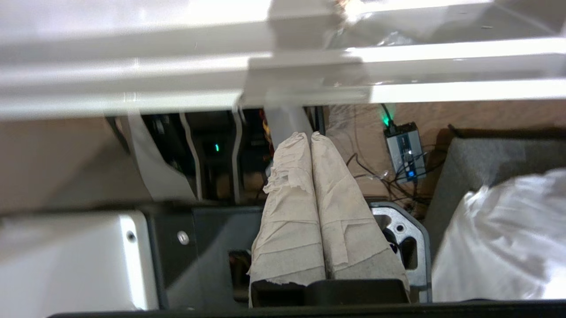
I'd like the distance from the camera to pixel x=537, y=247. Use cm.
53.4 cm or so.
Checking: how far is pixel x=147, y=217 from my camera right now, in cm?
About 33.0 cm from the camera.
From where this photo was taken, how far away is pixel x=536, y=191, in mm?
About 596 mm.
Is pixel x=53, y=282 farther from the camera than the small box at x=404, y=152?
No
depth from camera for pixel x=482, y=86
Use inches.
Looks like 9.5 in.
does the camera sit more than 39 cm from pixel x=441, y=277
Yes
